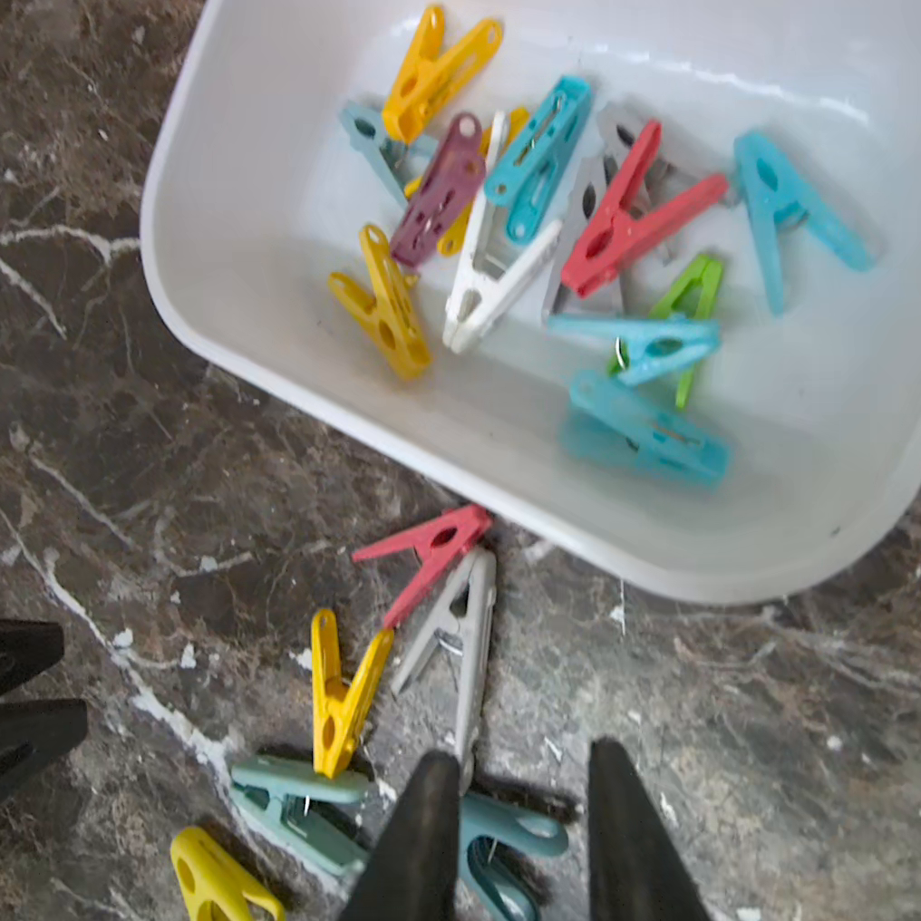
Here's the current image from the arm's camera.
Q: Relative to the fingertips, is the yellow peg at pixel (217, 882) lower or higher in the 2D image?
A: Lower
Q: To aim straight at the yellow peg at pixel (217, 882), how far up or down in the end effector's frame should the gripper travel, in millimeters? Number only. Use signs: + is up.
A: -168
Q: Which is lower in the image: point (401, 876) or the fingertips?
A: Point (401, 876)
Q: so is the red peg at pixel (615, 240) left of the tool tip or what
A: No
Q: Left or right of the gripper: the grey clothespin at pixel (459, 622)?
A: left
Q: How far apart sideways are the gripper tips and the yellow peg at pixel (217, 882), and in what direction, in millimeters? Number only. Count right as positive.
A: -120
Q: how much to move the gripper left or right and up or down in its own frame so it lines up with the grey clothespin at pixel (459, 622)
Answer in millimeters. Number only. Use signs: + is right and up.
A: [-23, -65]
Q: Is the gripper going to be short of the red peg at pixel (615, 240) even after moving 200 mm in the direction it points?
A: No
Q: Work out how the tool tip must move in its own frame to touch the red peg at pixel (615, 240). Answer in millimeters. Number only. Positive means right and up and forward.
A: [29, 52, 136]
